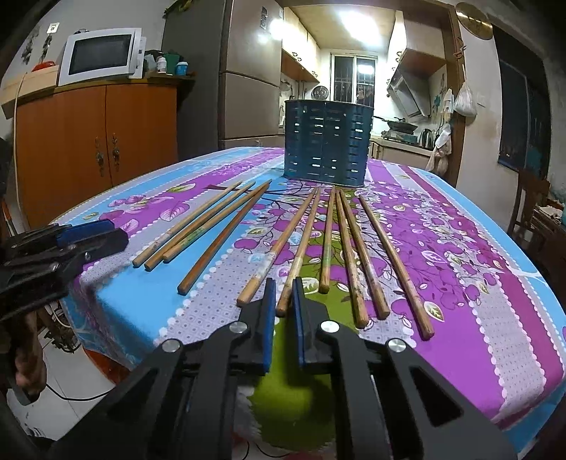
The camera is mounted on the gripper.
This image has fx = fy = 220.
Estimate the camera's range to pixel 435,150. Use cm. A rough figure will do.
Answer: 121 centimetres.
What's the z-distance of pixel 424,175 from the camera (cm)? A rough figure will do.
Answer: 55 centimetres.
Estimate how far pixel 435,150 lies from pixel 166,255 in the physical scene. Use cm. A rough figure will do.
Answer: 172 centimetres.
Please compare pixel 437,216 and pixel 291,147 and say which is nearer to the camera.
Answer: Pixel 437,216.
For my depth test, please say which of pixel 246,377 and pixel 167,244 is the farther object.
Answer: Pixel 167,244.
How far away does pixel 166,255 sit from the point where this was shot (cm)? A rough figure will do.
Answer: 15 centimetres.
How far is pixel 424,175 from pixel 167,244 (cm)? A rough figure will do.
Answer: 68 centimetres.
